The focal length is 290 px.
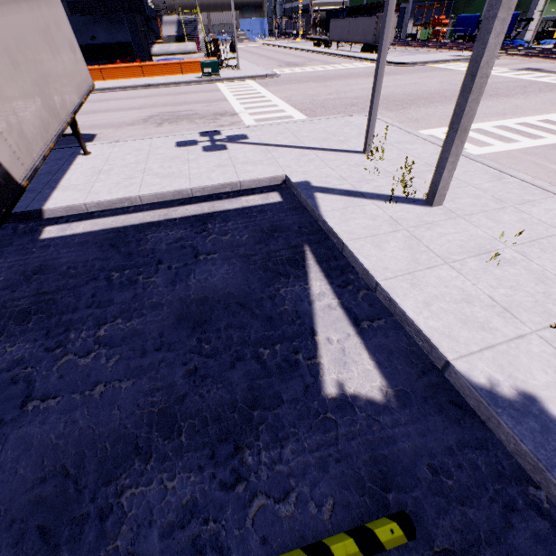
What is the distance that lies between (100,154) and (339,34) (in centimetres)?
4778

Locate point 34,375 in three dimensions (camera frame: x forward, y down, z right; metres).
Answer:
(4.29, 1.44, -3.62)

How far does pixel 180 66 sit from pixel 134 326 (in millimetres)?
28790

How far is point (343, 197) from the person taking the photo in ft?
21.3

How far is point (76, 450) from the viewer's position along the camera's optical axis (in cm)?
358

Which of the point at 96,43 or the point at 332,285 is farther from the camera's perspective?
the point at 96,43

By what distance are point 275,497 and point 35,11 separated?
12.1 meters

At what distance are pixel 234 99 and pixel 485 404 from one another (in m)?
19.2

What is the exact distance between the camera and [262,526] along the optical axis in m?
3.05

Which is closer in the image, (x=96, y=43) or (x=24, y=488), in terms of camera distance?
(x=24, y=488)

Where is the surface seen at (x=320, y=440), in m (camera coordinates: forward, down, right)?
(3.61, 2.02, 0.53)

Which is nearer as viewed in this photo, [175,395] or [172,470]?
[172,470]

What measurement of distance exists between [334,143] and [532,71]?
22466 mm

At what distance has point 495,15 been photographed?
4.06 m

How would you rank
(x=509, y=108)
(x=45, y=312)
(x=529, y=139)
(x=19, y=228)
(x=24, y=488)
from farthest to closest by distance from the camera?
(x=509, y=108)
(x=529, y=139)
(x=19, y=228)
(x=45, y=312)
(x=24, y=488)

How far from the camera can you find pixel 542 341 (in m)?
3.49

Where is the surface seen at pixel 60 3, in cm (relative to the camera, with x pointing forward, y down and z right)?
(913, -884, -701)

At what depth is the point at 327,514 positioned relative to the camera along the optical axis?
3.11 m

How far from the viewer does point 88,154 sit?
374 inches

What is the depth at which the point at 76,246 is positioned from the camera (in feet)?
21.1

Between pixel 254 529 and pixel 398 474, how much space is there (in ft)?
5.55

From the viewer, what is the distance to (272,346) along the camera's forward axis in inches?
180

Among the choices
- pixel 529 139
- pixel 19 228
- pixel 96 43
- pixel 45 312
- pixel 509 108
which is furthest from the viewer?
pixel 96 43
